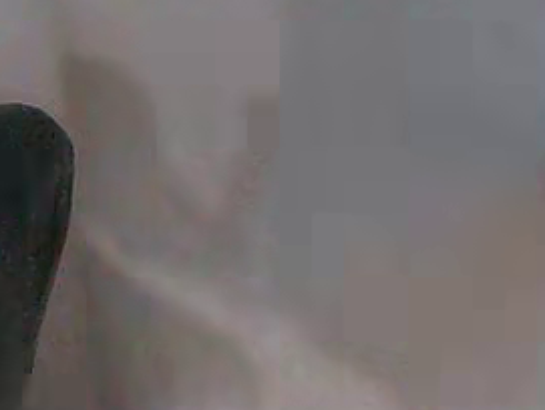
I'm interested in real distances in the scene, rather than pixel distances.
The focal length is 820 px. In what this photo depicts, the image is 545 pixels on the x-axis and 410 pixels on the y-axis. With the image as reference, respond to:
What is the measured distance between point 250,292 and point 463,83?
0.179ft

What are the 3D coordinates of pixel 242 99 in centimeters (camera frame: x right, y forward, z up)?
(-0.4, 11.7, 1.5)

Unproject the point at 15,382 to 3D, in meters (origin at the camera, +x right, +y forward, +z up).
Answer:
(-0.026, 0.084, -0.018)

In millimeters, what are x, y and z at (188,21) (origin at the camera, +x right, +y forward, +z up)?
(-12, 112, 26)

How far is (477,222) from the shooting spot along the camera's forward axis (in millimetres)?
113

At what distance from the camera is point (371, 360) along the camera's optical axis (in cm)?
13.9

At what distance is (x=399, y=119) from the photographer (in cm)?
11.0

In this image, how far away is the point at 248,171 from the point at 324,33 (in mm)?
27

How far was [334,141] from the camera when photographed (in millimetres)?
116

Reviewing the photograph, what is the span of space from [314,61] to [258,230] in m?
0.032

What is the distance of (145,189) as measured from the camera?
0.131 m

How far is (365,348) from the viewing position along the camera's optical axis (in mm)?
138

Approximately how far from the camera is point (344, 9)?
0.103 metres

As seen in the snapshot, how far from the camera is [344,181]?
119 mm

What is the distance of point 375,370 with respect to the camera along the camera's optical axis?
14.0 centimetres
